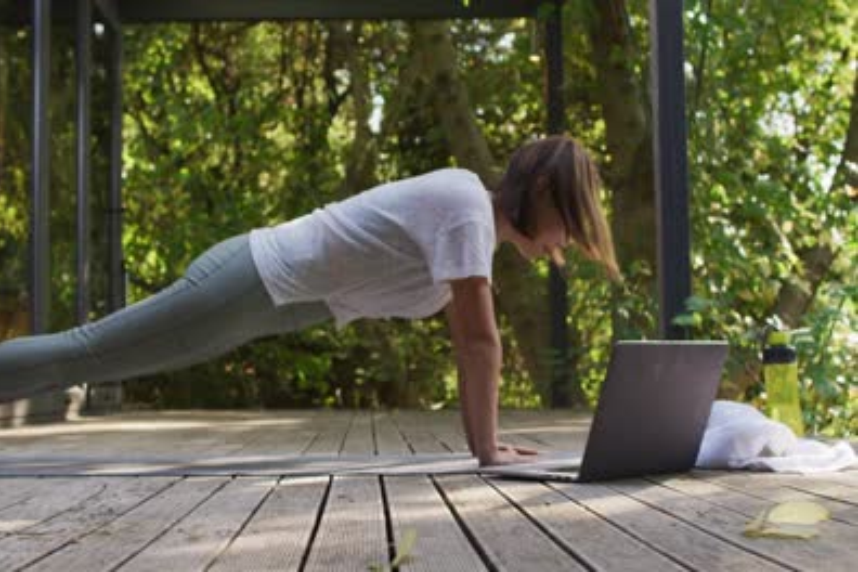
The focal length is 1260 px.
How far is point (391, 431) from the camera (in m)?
4.02
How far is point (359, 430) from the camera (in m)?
4.02
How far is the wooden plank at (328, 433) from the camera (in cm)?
417.2
